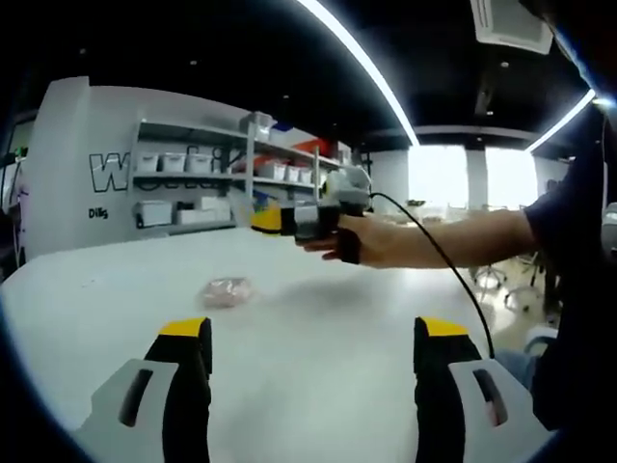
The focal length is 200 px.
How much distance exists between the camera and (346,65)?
2.208m

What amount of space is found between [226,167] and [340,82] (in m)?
2.304

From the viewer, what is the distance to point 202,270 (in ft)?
1.400

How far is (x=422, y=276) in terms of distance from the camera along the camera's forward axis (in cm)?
37.8

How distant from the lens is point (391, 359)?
0.160 m

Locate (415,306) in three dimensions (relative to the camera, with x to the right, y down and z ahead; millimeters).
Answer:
(153, 110, 261)

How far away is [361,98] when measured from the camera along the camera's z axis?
317.2 centimetres

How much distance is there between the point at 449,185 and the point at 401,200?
1.374 m

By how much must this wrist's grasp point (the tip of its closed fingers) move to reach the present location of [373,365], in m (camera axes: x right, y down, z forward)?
(0.059, 0.074, 0.031)

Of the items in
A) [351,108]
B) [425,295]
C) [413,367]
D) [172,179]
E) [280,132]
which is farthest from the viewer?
[351,108]

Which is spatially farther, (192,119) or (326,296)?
(192,119)

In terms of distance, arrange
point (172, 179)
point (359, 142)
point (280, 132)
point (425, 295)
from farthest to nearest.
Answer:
1. point (359, 142)
2. point (280, 132)
3. point (172, 179)
4. point (425, 295)

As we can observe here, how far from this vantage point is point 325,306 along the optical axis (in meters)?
0.283

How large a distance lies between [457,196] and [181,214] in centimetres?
551.7

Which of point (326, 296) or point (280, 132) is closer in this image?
point (326, 296)

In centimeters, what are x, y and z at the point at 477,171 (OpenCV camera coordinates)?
(405.2, -150.5, 362.3)

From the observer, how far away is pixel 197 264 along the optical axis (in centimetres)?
46.8

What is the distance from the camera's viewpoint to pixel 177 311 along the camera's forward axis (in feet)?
0.769

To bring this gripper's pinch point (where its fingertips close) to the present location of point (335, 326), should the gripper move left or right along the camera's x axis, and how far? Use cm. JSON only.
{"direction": "right", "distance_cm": 3.0}

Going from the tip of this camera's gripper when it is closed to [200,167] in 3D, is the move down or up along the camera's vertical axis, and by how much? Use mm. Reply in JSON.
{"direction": "up", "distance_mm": 816}

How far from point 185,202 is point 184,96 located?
1598 millimetres

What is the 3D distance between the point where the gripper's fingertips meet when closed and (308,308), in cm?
16.5

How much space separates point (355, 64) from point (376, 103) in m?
1.289

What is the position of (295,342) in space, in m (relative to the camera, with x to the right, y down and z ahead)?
(-0.019, 0.120, 0.197)

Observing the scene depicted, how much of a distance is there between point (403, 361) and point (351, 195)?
9.71 inches

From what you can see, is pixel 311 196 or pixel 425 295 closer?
pixel 425 295

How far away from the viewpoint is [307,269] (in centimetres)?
45.7
